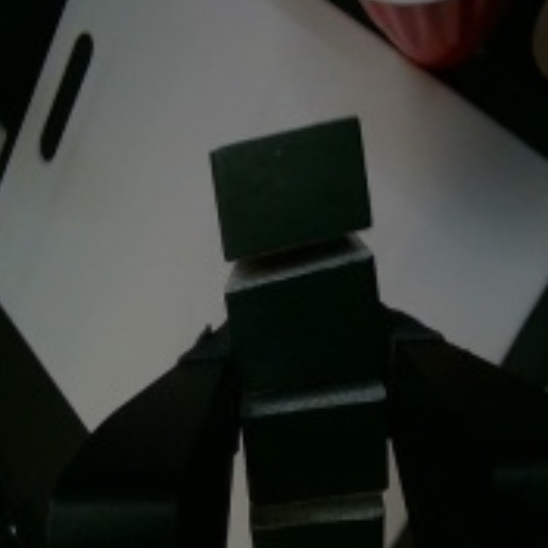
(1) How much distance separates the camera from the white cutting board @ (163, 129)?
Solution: About 33.6 cm.
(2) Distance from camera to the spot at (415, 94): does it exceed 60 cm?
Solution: Nope.
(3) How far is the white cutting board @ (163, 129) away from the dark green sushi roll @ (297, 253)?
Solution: About 24.4 cm.
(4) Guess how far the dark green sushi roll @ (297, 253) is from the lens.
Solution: About 11.7 cm.
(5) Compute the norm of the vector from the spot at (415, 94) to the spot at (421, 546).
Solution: About 20.4 cm.
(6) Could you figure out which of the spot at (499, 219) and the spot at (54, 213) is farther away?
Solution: The spot at (54, 213).
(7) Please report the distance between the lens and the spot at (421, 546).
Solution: About 10.5 cm.
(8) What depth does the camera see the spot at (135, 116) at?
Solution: About 34.6 cm.
